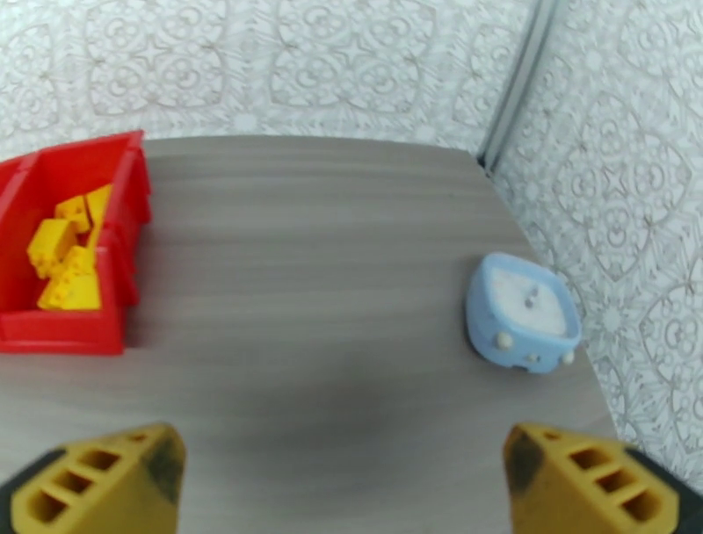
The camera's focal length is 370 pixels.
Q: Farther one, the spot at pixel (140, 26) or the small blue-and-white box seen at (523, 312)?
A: spot at pixel (140, 26)
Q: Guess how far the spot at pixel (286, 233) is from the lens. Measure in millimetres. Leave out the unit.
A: 312
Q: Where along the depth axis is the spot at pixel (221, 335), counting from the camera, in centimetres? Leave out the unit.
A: 24
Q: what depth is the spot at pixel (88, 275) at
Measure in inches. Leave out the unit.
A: 8
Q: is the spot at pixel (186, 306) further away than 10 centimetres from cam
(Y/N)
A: Y
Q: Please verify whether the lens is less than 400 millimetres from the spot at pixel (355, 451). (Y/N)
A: Y
